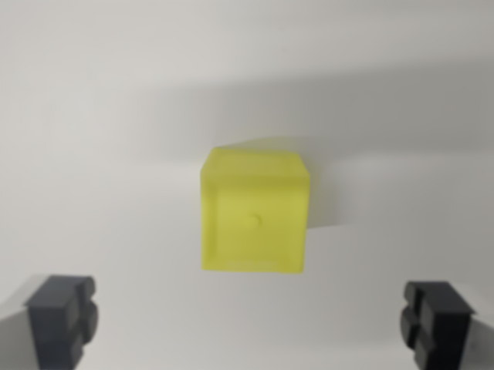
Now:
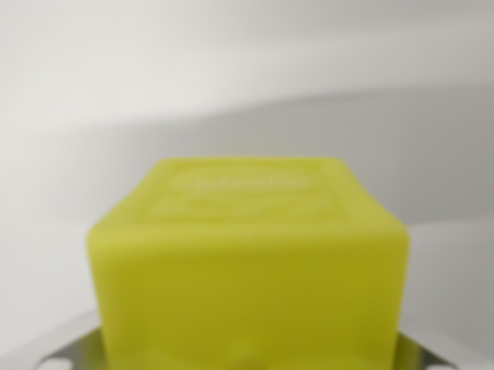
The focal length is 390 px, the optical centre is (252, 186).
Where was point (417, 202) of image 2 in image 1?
[363, 201]
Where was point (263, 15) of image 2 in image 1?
[266, 75]
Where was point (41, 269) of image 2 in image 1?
[104, 235]
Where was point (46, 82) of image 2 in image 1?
[121, 110]
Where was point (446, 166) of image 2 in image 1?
[383, 177]
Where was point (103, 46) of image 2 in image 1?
[161, 89]
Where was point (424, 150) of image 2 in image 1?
[369, 167]
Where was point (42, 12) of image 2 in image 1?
[123, 65]
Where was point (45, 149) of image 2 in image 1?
[116, 153]
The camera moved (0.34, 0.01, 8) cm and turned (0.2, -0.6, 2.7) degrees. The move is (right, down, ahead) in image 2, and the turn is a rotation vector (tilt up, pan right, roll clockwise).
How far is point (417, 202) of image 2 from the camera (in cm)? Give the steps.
Match in image 1: (363, 201)
Lens distortion: small
Without the rotation = (363, 201) rotated by (-0.2, 0.6, -2.7) degrees = (368, 197)
Shift in x = 368 - 417 = -49 px
Pixels from centre = 368 - 252 = 116 px
Depth = (focal length * move right - pixels from centre * move ahead) / shift = (390 * 0.34 - 116 * 8) / (-49) = (132.6 - 928) / (-49) = -795.4 / (-49) = 16.2 cm
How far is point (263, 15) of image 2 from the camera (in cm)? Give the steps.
Match in image 1: (266, 75)
Lens distortion: small
Without the rotation = (266, 75) rotated by (-0.2, 0.6, -2.7) degrees = (265, 76)
Shift in y = 76 - 15 = 61 px
Pixels from centre = 76 - 186 = -110 px
Depth = (focal length * move down - pixels from centre * move ahead) / shift = (390 * 0.01 - (-110) * 8) / 61 = (3.9 - (-880)) / 61 = 883.9 / 61 = 14.5 cm
